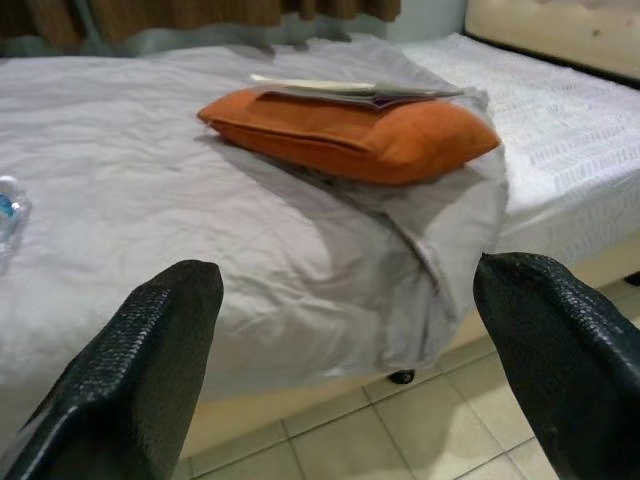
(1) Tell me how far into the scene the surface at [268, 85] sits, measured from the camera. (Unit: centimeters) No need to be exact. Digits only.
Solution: 60
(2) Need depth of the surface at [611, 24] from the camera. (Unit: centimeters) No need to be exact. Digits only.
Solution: 107
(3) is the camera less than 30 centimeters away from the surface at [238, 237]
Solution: nope
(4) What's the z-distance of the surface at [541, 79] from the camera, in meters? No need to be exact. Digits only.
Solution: 1.11
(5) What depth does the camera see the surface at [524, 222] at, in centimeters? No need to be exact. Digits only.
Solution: 66
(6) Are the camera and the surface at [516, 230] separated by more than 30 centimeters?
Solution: yep
